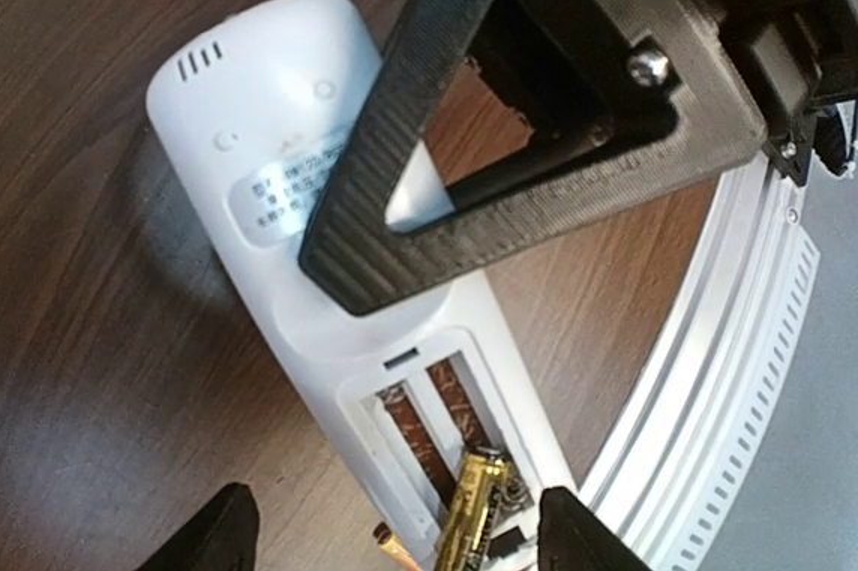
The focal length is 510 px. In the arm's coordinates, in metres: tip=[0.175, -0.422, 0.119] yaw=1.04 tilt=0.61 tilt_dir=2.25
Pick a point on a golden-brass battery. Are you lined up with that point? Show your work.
Golden-brass battery: at (486, 468)
Where the gripper would land, going straight down: (390, 505)
Gap right in the image ~ 0.018 m
Gap up in the image ~ 0.008 m
Image right, in the arm's axes = (cos(yaw), sin(yaw)) = (cos(1.04), sin(1.04)) = (0.506, 0.862)
Image up, in the arm's axes = (-sin(yaw), cos(yaw)) = (-0.862, 0.506)
Move = gap right * image right + gap up * image up = 0.018 * (0.506, 0.862) + 0.008 * (-0.862, 0.506) = (0.002, 0.020) m
Target = tip + move = (0.175, -0.422) + (0.002, 0.020) = (0.177, -0.402) m
Length of the move = sqrt(0.002**2 + 0.020**2) = 0.02010 m
Lined up (within 0.02 m)? 0.02010 >= 0.02, so no
